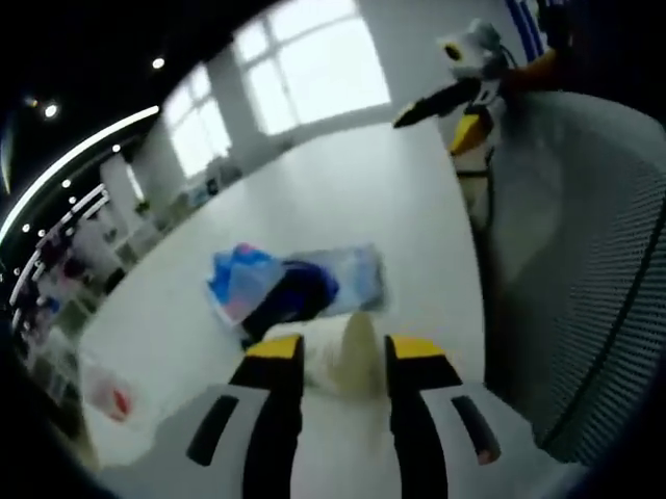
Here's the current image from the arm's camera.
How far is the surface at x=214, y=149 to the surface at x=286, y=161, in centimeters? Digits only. 277.3
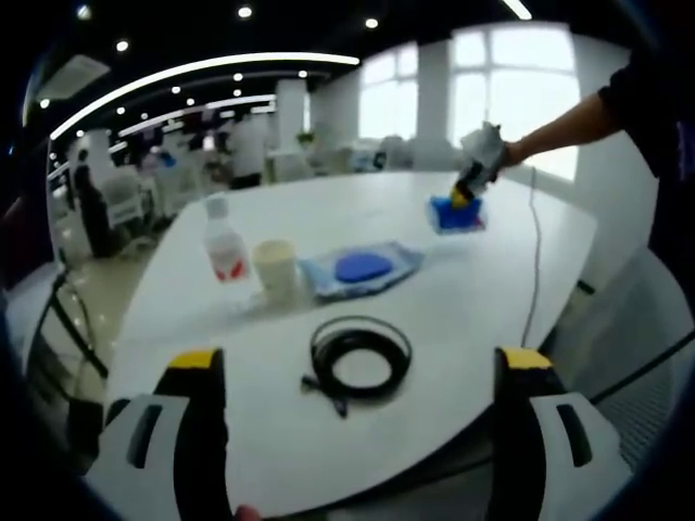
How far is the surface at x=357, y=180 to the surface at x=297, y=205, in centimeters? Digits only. 47.6
